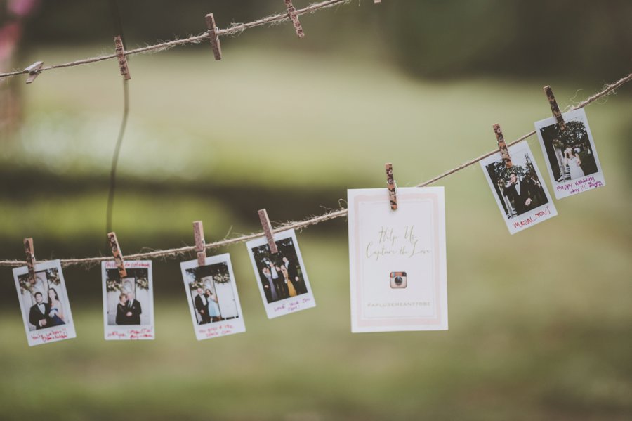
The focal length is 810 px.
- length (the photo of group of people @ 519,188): 86mm
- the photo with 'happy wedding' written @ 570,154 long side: 85mm
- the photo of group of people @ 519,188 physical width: 53mm
